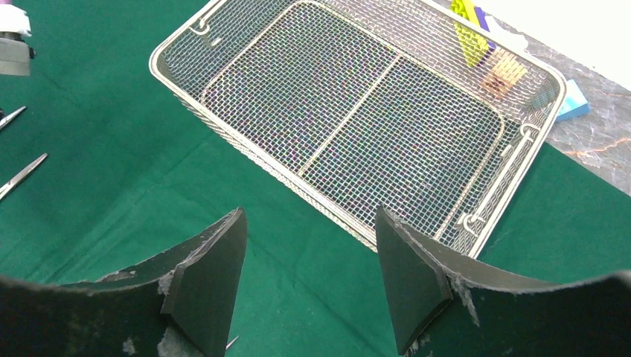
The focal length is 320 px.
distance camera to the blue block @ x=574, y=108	349 mm
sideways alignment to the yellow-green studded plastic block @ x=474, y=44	178 mm right
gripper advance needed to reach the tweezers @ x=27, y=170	141 mm
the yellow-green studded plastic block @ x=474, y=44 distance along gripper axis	255 mm
